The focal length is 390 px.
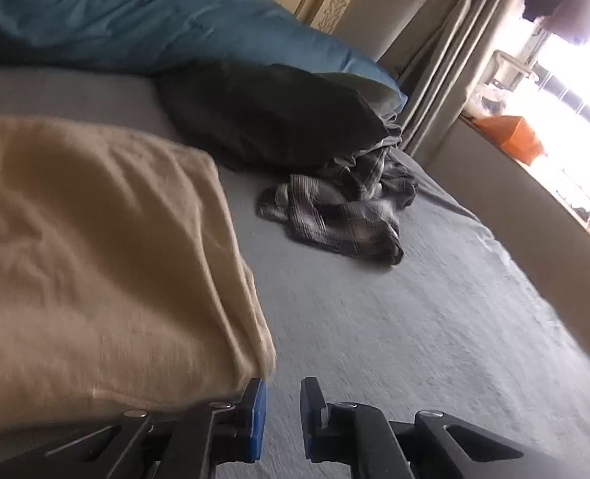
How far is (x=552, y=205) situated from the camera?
1131 millimetres

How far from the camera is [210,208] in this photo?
0.692ft

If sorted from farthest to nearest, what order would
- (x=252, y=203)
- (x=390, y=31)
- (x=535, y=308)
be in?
(x=390, y=31) → (x=535, y=308) → (x=252, y=203)

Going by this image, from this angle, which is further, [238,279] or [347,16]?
[347,16]

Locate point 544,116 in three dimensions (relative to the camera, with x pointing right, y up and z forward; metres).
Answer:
(1.339, 0.715, 1.737)

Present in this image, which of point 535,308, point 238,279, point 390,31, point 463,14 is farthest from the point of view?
point 390,31

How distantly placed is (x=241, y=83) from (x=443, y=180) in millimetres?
1149

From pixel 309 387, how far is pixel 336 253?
247mm

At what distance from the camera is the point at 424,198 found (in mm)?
649

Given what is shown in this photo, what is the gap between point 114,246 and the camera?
18.4 centimetres

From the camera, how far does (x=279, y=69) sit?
0.535 meters

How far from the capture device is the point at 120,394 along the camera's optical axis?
0.139 m

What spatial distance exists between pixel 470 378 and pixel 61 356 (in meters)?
0.305

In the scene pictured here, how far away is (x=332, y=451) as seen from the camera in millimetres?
87

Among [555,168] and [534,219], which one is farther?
[555,168]

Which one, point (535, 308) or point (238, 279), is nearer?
point (238, 279)

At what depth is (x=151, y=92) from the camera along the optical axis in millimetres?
479

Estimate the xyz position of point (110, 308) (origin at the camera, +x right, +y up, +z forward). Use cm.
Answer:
(-8.1, -2.8, 15.7)

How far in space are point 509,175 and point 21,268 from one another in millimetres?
1454

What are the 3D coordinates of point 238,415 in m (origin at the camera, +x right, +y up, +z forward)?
(-0.014, -0.044, 0.090)

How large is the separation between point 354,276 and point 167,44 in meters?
0.427

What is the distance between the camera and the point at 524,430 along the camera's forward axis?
275 millimetres

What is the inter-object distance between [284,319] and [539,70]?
7.522ft
